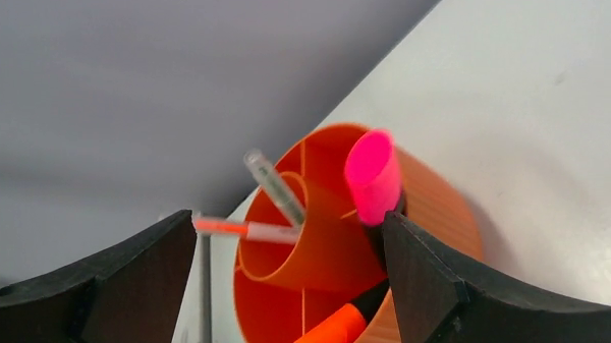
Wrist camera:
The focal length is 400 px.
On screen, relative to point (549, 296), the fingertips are higher.
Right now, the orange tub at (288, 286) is 11.1cm from the gripper tips.
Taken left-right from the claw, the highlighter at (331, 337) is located 1.9cm right.
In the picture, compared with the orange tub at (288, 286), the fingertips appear higher.
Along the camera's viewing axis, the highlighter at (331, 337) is 18.8cm out.
